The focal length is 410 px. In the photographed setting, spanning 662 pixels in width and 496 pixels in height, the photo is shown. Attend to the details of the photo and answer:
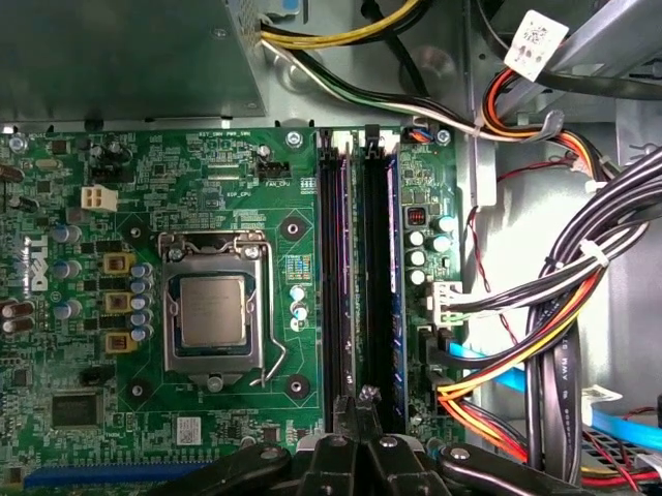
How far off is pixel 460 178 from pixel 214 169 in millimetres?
123

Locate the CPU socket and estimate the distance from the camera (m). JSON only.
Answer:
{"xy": [212, 311], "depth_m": 0.190}

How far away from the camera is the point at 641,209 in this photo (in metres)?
0.144

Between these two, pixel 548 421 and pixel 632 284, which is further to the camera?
pixel 632 284

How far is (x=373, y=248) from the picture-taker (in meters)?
0.192

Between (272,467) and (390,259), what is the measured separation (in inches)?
4.47

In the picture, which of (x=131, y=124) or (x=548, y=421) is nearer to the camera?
(x=548, y=421)

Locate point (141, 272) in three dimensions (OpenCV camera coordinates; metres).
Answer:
(-0.087, 0.009, 0.188)

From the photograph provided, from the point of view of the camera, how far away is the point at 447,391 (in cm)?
16.7

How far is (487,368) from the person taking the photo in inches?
6.05

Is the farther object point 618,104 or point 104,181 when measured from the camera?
point 104,181

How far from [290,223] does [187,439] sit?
114mm

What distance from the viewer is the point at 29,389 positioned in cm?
19.2

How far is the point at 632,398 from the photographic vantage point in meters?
0.216

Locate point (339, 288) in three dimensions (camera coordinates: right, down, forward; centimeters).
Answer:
(0.5, 1.7, 19.5)

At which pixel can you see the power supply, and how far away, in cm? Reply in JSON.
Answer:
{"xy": [125, 53], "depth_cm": 14.4}

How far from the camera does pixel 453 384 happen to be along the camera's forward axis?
0.164 meters

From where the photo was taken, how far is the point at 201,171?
198mm

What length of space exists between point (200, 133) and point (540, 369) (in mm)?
181

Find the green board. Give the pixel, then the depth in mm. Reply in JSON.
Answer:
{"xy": [104, 166], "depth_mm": 194}
